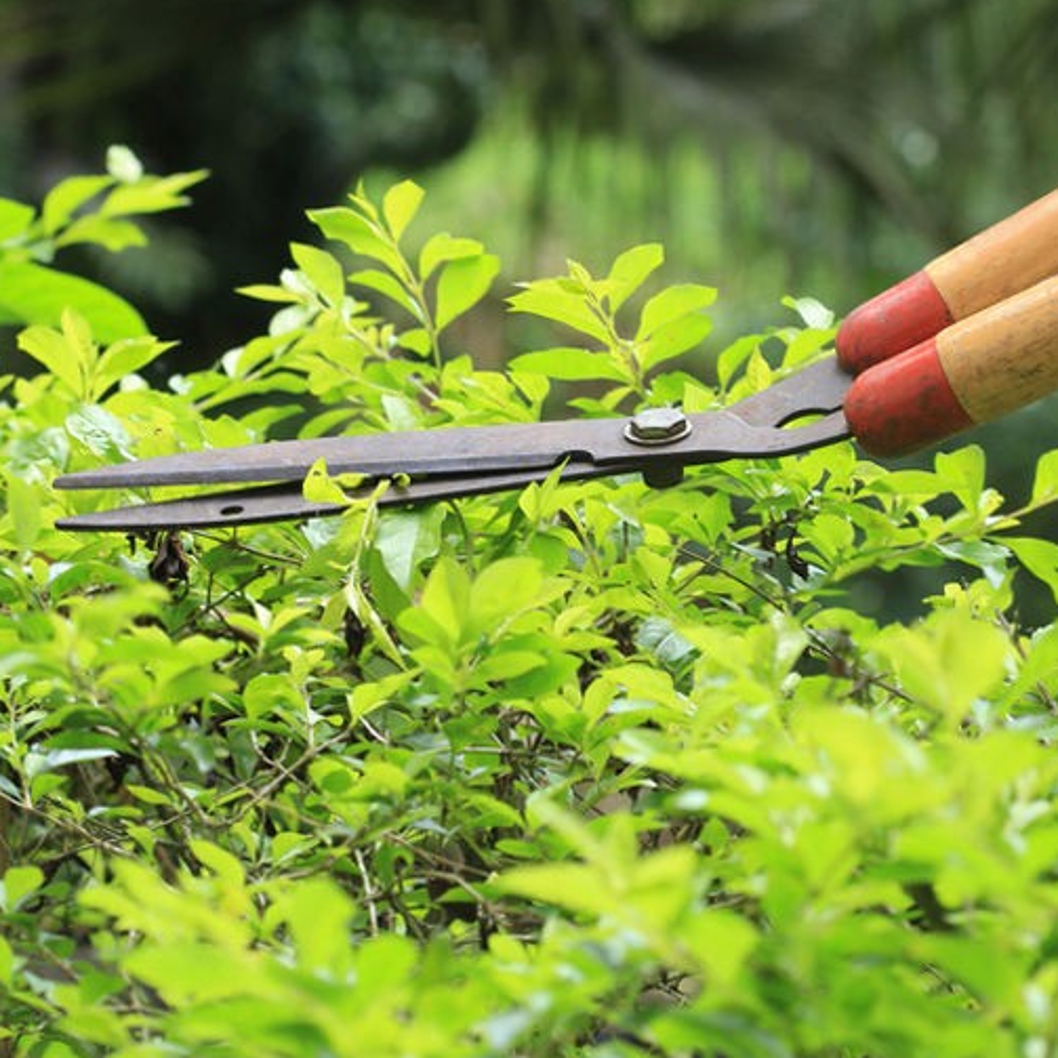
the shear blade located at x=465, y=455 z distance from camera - 1.030 m
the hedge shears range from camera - 1.100 m
